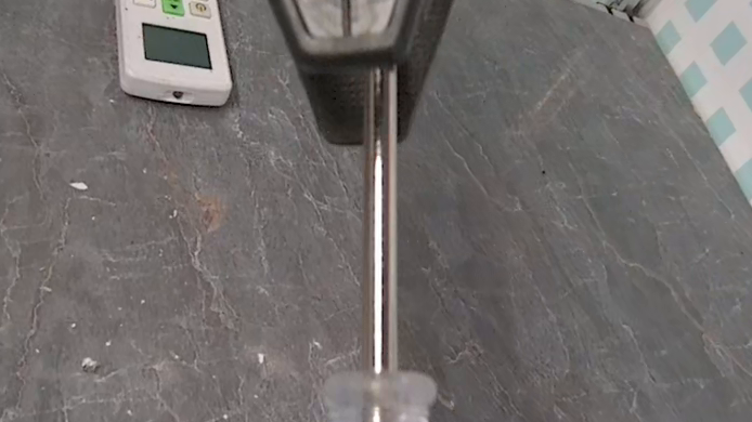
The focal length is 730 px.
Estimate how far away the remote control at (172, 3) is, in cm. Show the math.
Physical size ≈ 5.4 cm
Opposite edges: (117, 7), (217, 1)
Size in pixels = √((217 - 117)² + (7 - 1)²) = 100 px
Distance from the camera = focal length × physical size / size in pixels = 730 × 5.4 / 100 = 39.4 cm
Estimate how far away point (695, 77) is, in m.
0.719
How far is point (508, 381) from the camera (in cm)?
36.2
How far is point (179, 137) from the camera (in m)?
0.366
